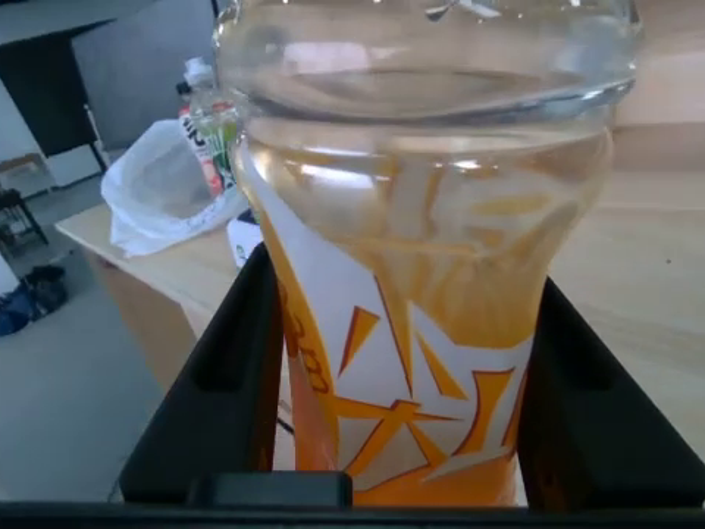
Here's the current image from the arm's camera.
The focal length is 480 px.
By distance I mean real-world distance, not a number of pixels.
point (677, 206)–point (661, 340) distance = 0.16 m
sensor-to-point (677, 206) distance = 0.38 m
closer one (point (184, 27), point (184, 150)) = point (184, 150)
straight-line distance point (664, 69) to point (134, 240) = 0.73 m
point (664, 69) camera range = 0.52 m
sensor-to-point (661, 340) distance = 0.27 m
depth order point (134, 240) vs point (178, 199) - farther = point (178, 199)
3D distance between point (184, 27) and point (184, 150) = 0.36 m
